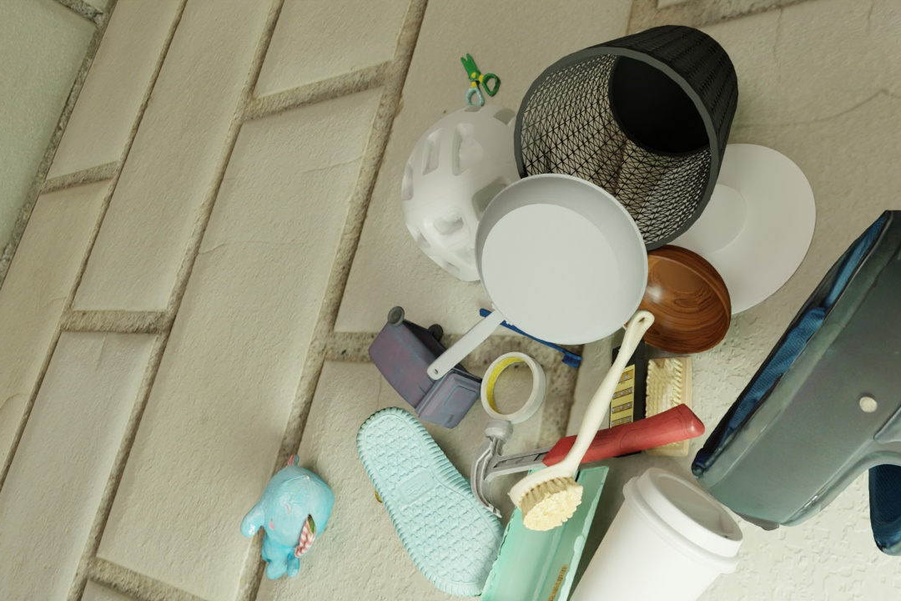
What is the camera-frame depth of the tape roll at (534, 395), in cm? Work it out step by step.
Edge pixels: (513, 352), (513, 424)
Real size across the view: about 9.5 cm
Size in the image = 424 - 352 = 72 px
Focal length: about 770 px
Depth = focal length * real size / size in the image = 770 * 9.5 / 72 = 101.6 cm
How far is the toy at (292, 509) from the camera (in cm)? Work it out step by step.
Edge pixels: (329, 486), (266, 576)
Real size across the view: about 16.3 cm
Size in the image = sqrt((329 - 266)^2 + (576 - 486)^2) = 110 px
Depth = focal length * real size / size in the image = 770 * 16.3 / 110 = 114.1 cm
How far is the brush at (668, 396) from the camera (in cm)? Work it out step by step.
Edge pixels: (669, 357), (669, 457)
Real size across the view: about 11.4 cm
Size in the image = 457 - 357 = 100 px
Depth = focal length * real size / size in the image = 770 * 11.4 / 100 = 87.8 cm
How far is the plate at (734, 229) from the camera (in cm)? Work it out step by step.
Edge pixels: (807, 180), (731, 313)
Real size across the view: about 18.4 cm
Size in the image = sqrt((807 - 731)^2 + (313 - 180)^2) = 153 px
Depth = focal length * real size / size in the image = 770 * 18.4 / 153 = 92.6 cm
